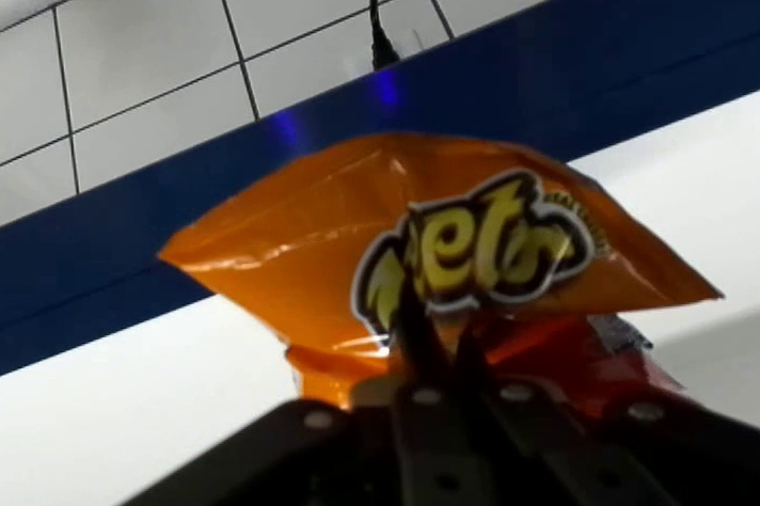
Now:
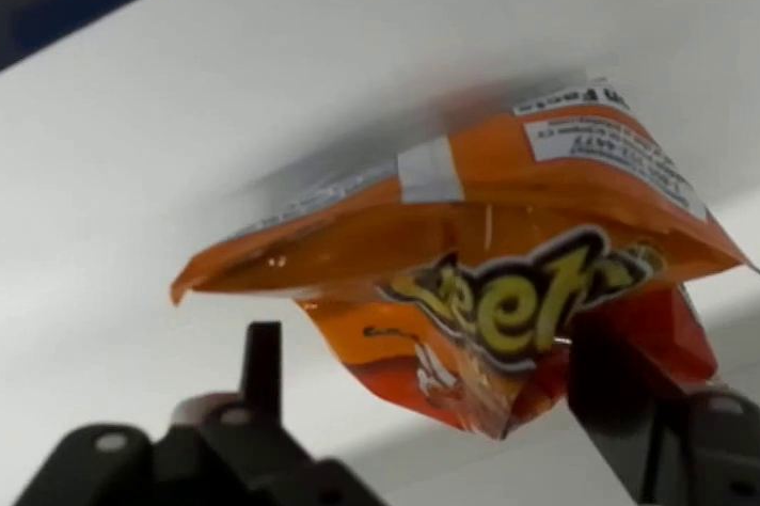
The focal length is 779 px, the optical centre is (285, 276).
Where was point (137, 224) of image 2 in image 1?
hidden
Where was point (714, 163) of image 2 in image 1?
hidden
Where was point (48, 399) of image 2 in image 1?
[249, 395]
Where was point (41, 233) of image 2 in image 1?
hidden
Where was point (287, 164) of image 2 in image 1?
hidden
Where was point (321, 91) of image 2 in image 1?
hidden
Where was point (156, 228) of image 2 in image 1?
hidden
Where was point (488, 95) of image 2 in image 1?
hidden
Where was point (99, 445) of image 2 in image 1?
on the gripper
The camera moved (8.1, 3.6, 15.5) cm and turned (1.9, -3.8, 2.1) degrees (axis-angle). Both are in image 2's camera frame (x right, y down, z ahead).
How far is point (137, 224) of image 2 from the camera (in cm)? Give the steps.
In image 1: hidden, so can't triangulate
Depth by eye ≈ 17.4 cm
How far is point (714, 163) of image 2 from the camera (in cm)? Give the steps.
In image 1: hidden, so can't triangulate
Depth by eye ≈ 20.7 cm
